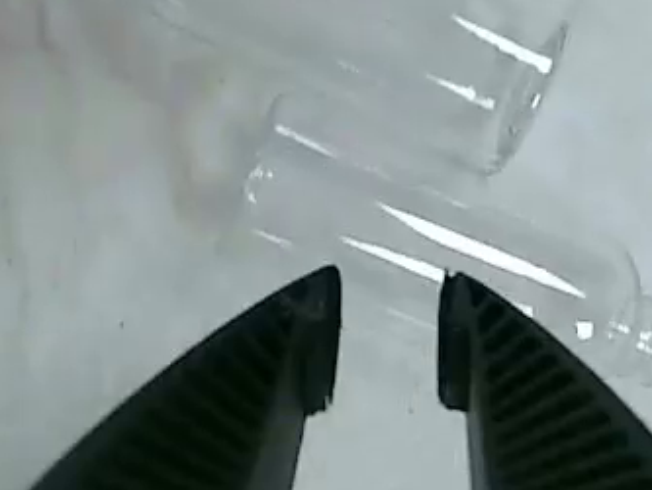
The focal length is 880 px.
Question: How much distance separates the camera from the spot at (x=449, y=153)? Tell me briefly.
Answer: Maybe 0.224 m.

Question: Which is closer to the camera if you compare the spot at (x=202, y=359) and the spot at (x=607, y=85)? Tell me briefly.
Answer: The spot at (x=202, y=359), I think.

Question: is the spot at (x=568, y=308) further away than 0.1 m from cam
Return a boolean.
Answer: true

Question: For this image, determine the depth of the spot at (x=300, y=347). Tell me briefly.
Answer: Looks like 0.122 m.

